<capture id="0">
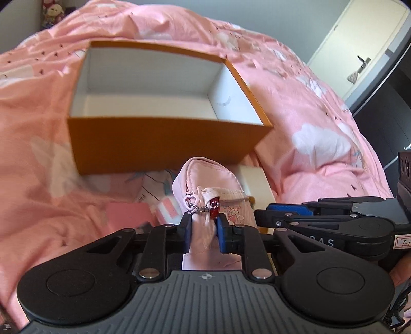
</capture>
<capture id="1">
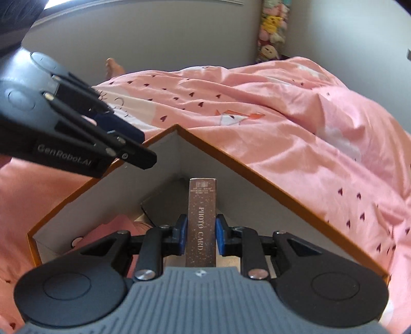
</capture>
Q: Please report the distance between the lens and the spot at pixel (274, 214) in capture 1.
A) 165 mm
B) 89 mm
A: A
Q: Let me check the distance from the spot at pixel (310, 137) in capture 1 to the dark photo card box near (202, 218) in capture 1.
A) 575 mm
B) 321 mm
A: B
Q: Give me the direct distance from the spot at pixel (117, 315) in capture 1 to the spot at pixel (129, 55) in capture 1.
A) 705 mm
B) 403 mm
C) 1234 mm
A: C
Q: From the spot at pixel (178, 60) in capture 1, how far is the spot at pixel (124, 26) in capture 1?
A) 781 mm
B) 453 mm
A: B
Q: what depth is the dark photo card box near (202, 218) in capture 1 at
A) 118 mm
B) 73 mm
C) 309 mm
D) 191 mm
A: A
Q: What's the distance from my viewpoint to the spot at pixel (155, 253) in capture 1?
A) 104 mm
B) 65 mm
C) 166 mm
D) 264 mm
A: B
